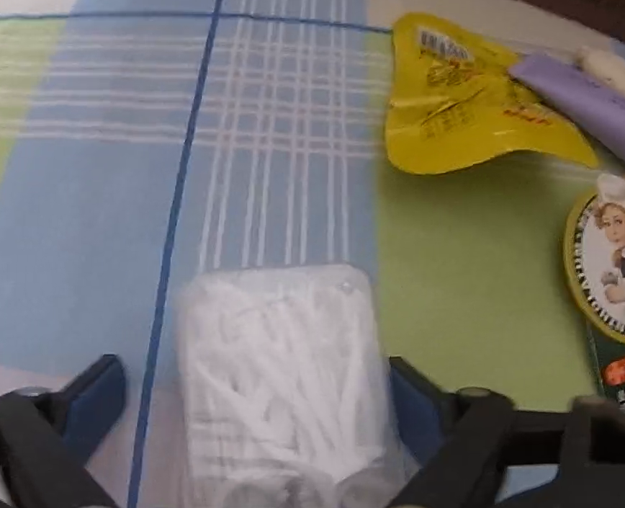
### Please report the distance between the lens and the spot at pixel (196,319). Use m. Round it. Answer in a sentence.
Looking through the camera, the spot at pixel (196,319) is about 0.14 meters away.

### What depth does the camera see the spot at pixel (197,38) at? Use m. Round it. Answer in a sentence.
Relative to the camera, the spot at pixel (197,38) sits at a depth of 0.23 meters.

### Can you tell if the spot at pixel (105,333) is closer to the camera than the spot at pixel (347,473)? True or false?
False

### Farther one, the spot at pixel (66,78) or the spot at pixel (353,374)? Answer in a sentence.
Of the spot at pixel (66,78) and the spot at pixel (353,374), the camera is farther from the spot at pixel (66,78).

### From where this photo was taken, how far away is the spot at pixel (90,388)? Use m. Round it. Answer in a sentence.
Relative to the camera, the spot at pixel (90,388) sits at a depth of 0.11 meters.

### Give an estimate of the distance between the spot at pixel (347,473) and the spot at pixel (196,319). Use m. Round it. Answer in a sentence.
As the crow flies, the spot at pixel (347,473) to the spot at pixel (196,319) is 0.06 meters.

